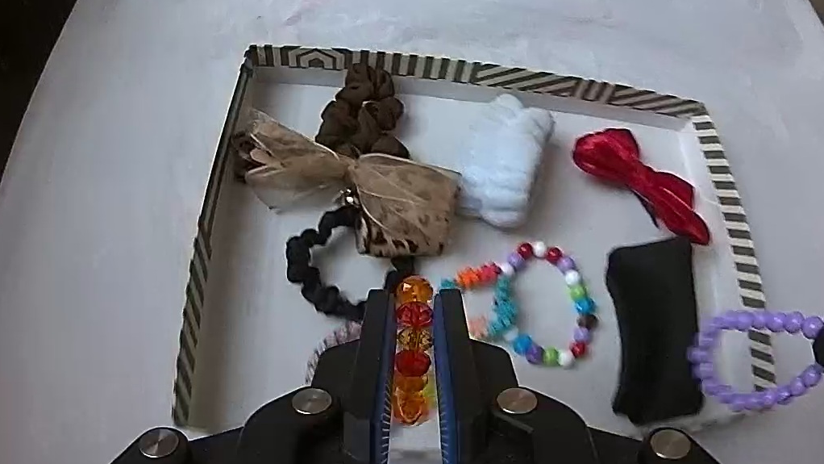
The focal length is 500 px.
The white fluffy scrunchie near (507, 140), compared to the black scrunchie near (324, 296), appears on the right side in the image.
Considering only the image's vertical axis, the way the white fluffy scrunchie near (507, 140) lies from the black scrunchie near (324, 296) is up.
